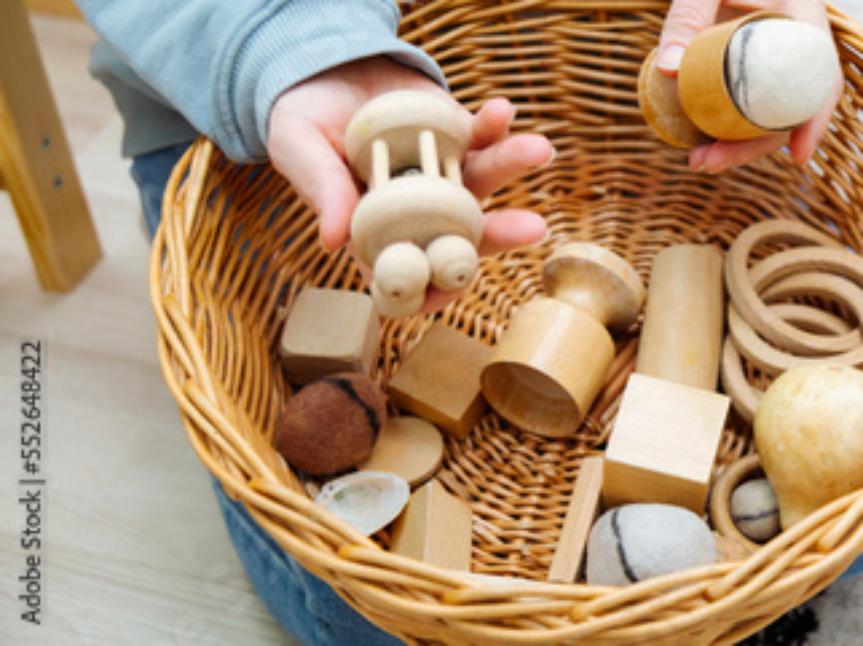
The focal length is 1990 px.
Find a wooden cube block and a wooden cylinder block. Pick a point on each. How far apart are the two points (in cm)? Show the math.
Wooden cube block: at (663, 443), depth ≈ 85.8 cm
Wooden cylinder block: at (684, 317), depth ≈ 92.8 cm
Difference in the image plane ≈ 5.1 cm
Depth difference = 92.8 - 85.8 = 7.0 cm
Distance = √(difference in the image plane² + depth difference²) = √(5.1² + 7.0²) = 8.7 cm
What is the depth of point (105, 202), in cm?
121.7
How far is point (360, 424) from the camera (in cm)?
87.1
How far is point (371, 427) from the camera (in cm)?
87.8
